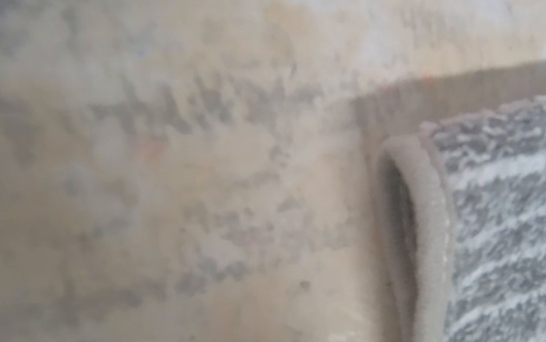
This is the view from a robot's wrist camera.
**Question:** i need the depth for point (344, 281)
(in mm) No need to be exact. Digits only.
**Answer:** 82

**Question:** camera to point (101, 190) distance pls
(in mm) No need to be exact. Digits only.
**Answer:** 73

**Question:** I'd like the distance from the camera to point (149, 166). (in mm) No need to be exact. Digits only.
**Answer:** 75

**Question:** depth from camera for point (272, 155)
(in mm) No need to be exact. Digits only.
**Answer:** 80

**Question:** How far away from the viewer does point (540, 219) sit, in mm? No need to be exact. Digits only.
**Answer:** 84

